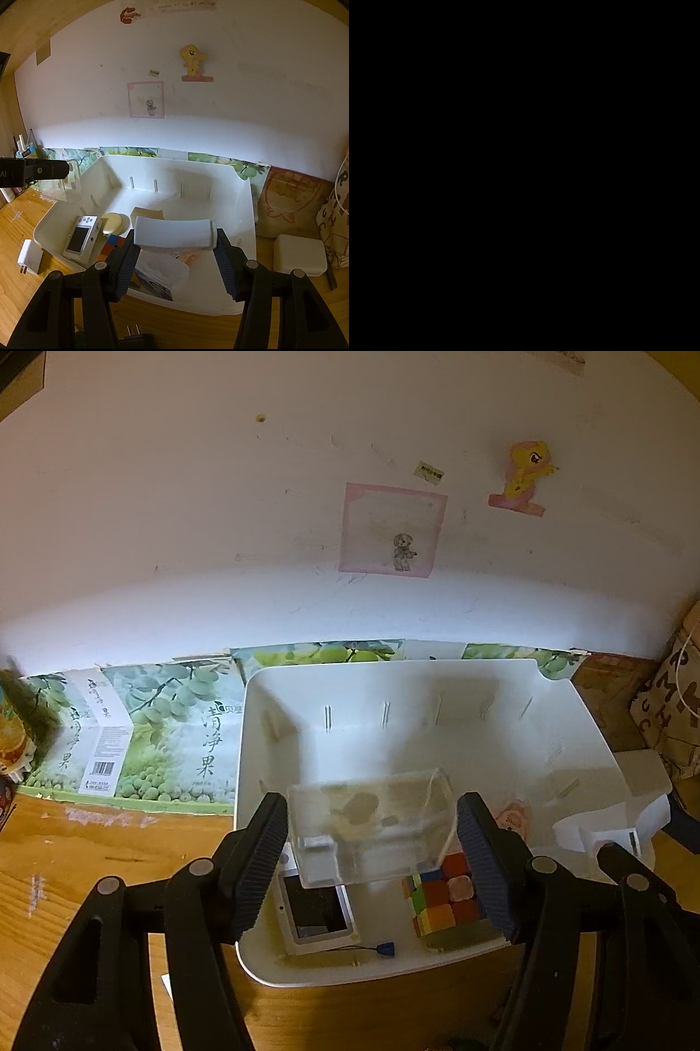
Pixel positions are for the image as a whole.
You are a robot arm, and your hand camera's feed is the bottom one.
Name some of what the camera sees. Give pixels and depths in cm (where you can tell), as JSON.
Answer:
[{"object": "cube", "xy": [444, 898], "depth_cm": 19.3}, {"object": "clear box", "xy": [372, 832]}, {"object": "white bin", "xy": [258, 730], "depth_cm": 28.6}]

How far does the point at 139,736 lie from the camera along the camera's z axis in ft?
1.110

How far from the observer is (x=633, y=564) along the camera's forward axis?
227mm

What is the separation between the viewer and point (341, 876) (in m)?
0.118

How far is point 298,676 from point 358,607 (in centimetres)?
7.9

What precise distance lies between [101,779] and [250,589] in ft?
0.887

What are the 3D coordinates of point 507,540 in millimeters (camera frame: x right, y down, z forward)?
(121, -128, 226)

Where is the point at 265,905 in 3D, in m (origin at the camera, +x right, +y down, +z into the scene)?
(-0.064, 0.149, 0.211)

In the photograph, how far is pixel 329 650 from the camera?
29.8 cm

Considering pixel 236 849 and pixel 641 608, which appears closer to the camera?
pixel 236 849

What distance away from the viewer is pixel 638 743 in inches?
13.66

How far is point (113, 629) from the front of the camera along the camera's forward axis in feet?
0.832

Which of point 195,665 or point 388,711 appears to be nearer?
point 195,665

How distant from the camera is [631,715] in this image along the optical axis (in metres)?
0.378

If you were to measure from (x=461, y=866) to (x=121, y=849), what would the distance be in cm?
30.6

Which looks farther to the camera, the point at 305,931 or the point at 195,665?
the point at 195,665

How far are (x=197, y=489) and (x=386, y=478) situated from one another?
0.423 ft

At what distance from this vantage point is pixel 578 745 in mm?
275
